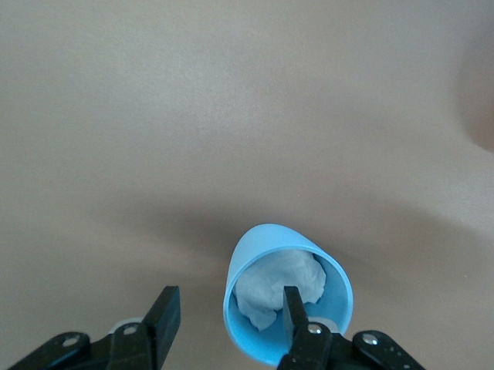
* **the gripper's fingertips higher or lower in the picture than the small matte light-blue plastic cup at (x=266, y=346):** Higher.
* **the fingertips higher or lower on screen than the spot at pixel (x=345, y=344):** Higher.
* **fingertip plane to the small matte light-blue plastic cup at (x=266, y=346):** 4 cm.
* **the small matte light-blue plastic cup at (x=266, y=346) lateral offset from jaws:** 2 cm to the right.
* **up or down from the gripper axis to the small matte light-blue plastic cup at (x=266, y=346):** Down.
